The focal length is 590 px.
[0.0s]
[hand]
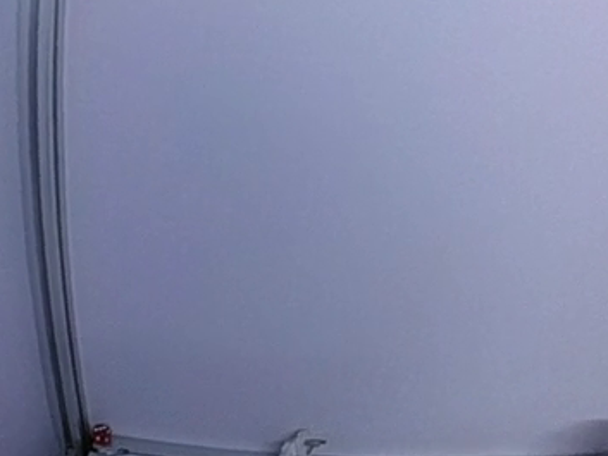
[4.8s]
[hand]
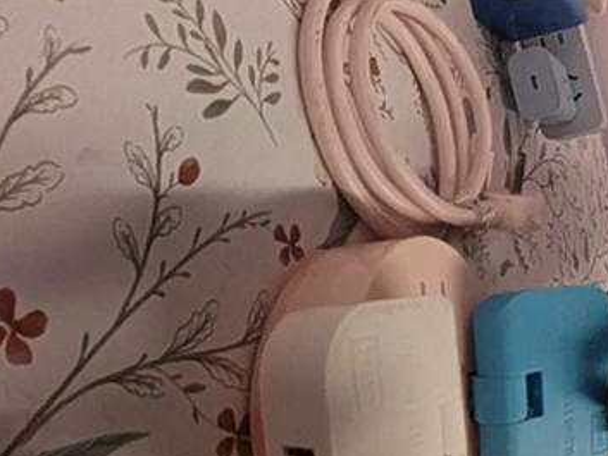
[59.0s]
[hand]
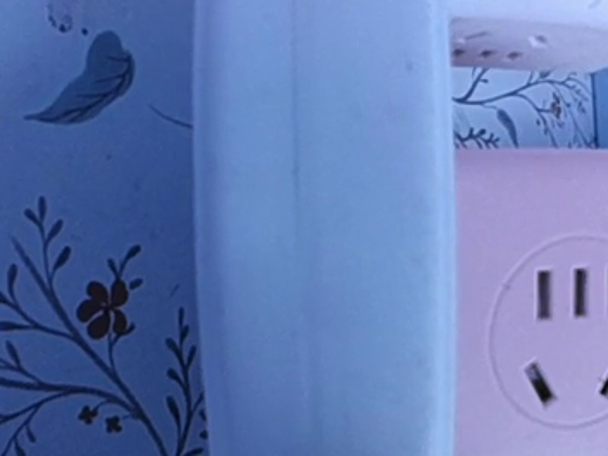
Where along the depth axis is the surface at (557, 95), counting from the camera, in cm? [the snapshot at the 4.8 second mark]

The camera is 31.2cm from the surface at (557, 95).

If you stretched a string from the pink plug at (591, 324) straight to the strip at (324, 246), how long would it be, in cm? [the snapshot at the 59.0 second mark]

Estimated: 4.6cm.

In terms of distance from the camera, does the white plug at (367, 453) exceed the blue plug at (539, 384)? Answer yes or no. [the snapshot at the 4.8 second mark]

No

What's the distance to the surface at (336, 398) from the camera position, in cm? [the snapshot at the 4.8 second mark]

It's 10.9cm away.

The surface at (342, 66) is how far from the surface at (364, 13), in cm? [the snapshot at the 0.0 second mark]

Just about 4.8cm.

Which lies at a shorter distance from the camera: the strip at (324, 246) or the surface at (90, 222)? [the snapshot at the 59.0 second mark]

The strip at (324, 246) is closest.

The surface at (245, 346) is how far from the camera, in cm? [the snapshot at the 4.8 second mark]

Approximately 14.5cm.

